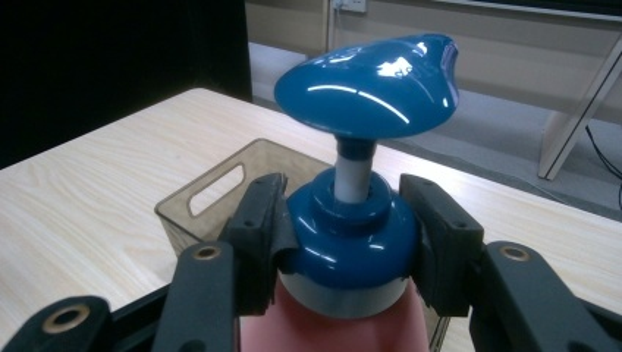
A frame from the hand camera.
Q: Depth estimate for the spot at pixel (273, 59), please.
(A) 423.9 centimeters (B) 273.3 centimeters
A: B
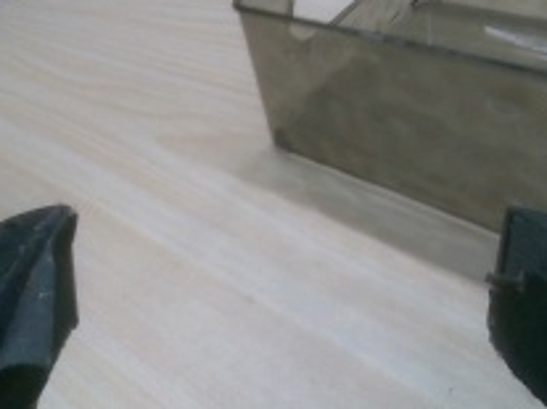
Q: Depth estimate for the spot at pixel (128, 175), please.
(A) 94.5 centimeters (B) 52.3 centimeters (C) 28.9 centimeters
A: C
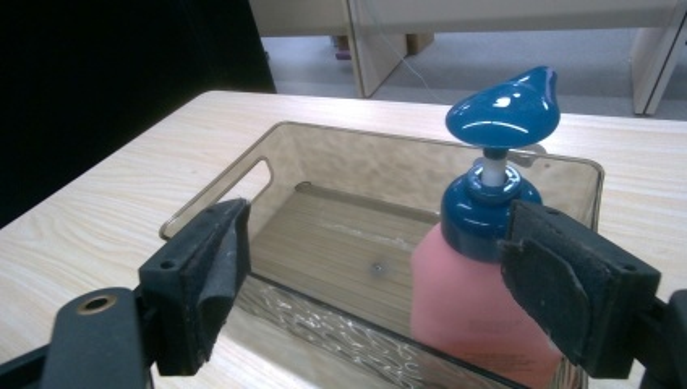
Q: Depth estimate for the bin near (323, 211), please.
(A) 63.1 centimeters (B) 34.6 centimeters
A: B
